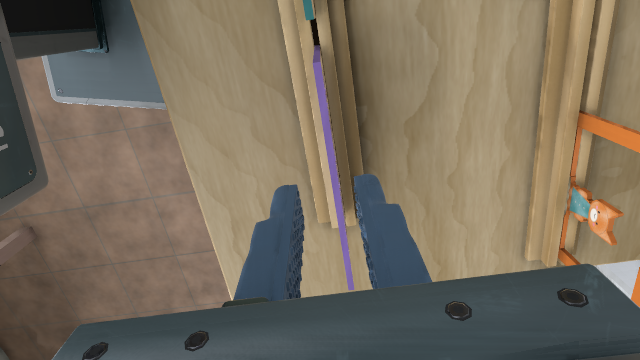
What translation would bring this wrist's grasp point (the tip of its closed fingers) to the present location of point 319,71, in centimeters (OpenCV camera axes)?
(-0.4, -6.4, 2.0)

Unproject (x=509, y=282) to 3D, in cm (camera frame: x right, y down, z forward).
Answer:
(3.8, 2.0, 7.1)

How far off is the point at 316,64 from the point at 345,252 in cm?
11.8

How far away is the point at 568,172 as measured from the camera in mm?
320

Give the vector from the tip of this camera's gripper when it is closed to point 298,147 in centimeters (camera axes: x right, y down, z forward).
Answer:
(-2.4, -3.9, 16.7)

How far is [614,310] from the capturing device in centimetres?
6.2

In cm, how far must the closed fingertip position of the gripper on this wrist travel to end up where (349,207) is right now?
17.3

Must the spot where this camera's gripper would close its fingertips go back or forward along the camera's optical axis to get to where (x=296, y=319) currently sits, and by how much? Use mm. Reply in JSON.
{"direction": "back", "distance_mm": 93}

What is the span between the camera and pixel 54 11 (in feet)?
2.135

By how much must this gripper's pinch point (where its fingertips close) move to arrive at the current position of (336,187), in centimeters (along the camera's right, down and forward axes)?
(0.6, -0.4, 4.7)

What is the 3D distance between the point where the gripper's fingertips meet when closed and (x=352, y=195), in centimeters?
16.8

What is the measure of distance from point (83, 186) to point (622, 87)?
1420 mm

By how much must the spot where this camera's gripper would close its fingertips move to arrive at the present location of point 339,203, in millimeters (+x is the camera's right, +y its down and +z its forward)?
(8, 6, 52)

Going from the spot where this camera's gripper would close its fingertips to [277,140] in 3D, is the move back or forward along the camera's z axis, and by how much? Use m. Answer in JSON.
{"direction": "forward", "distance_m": 0.164}

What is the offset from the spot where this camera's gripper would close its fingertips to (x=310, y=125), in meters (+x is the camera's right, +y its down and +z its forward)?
(-0.012, -0.056, 0.150)

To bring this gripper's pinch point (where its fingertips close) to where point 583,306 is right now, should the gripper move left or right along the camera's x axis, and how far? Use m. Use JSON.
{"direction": "right", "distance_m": 0.043}

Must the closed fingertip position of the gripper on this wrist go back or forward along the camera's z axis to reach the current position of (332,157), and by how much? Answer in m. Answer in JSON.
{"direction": "forward", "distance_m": 0.040}

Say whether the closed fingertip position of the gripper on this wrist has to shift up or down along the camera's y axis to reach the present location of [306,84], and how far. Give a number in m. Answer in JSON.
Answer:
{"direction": "up", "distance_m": 0.088}

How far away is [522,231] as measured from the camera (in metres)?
0.370

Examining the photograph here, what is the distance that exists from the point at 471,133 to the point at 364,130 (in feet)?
0.320
